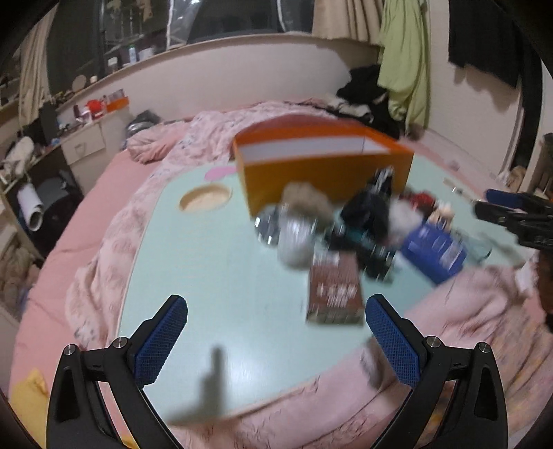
Checking: how far is the point at (221, 110) from my camera right now? Give it in centimetres. Digits only.
Answer: 125.9
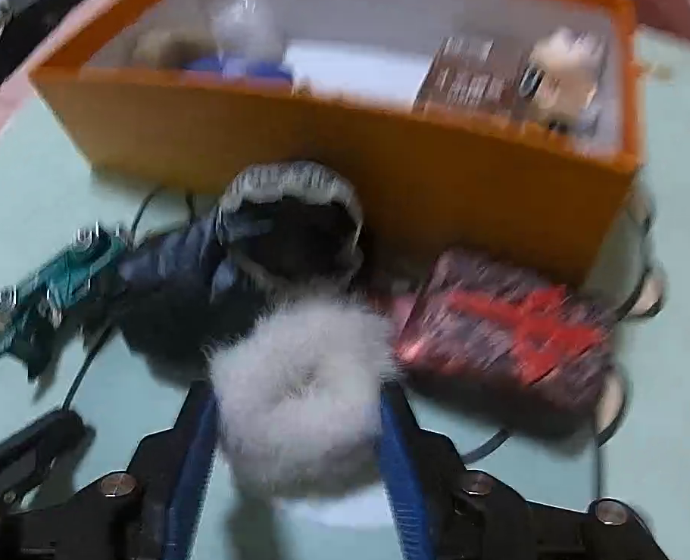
Checking: how far is the point at (324, 41) from my camera right now? Give it in centimetres. Digits only.
Answer: 23.1
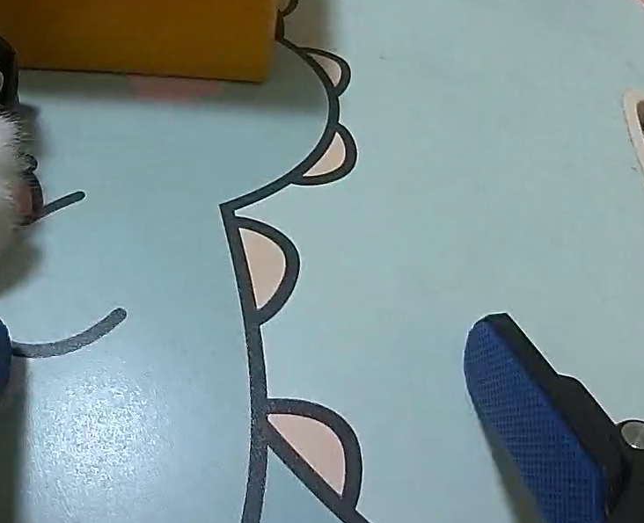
Checking: how far is the point at (420, 106) from my camera right now? Give it in centimetres. Digits only.
Answer: 17.2
